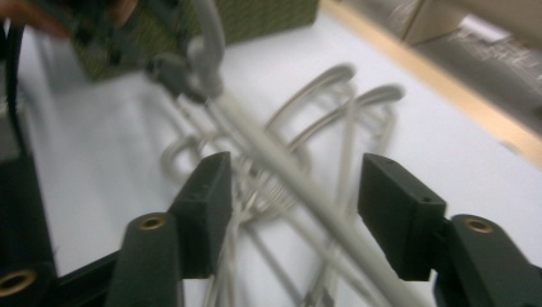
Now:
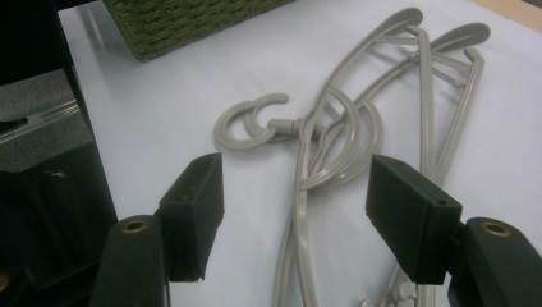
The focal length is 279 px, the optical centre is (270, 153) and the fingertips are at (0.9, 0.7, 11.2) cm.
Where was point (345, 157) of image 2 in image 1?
[277, 193]
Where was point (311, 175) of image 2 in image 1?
[245, 209]
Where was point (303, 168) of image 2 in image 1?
[238, 202]
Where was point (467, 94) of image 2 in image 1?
[382, 144]
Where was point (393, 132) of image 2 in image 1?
[319, 173]
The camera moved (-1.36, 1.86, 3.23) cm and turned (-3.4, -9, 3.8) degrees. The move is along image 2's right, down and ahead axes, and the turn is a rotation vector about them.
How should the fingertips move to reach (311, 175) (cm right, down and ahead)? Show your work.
In image 1: (245, 209)
Lens distortion: small
Without the rotation = (245, 209) rotated by (3.4, 9, -3.8) degrees = (292, 192)
Disparity in x = 292 - 311 = -19 px
Pixels from centre = 292 - 270 = 22 px
Depth = (focal length · move right - pixels from centre · move ahead) / disparity = (279 · (-1.36) - 22 · 3.23) / (-19) = (-379.44 - 71.06) / (-19) = -450.5 / (-19) = 23.7 cm
Right of the camera = (x - centre x) · depth / focal length = (311 - 270) · 23.7 / 279 = 3.5 cm
Down from the camera = (y - centre y) · depth / focal length = (175 - 153) · 23.7 / 279 = 1.9 cm
From the fingertips = (right, down, depth) - fingertips = (3.5, 1.9, 23.7) - (0.9, 0.7, 11.2) = (2.6, 1.2, 12.5) cm
Is that point where the fingertips would close? no
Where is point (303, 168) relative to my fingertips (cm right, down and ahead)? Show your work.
In image 1: (238, 202)
Lens distortion: small
Without the rotation = (238, 202) rotated by (3.4, 9, -3.8) degrees = (285, 185)
Disparity in x = 285 - 303 = -18 px
Pixels from centre = 285 - 270 = 15 px
Depth = (focal length · move right - pixels from centre · move ahead) / disparity = (279 · (-1.36) - 15 · 3.23) / (-18) = (-379.44 - 48.45) / (-18) = -427.89 / (-18) = 23.8 cm
Right of the camera = (x - centre x) · depth / focal length = (303 - 270) · 23.8 / 279 = 2.8 cm
Down from the camera = (y - centre y) · depth / focal length = (168 - 153) · 23.8 / 279 = 1.3 cm
From the fingertips = (right, down, depth) - fingertips = (2.8, 1.3, 23.8) - (0.9, 0.7, 11.2) = (1.9, 0.6, 12.6) cm
Is that point where the fingertips would close? no
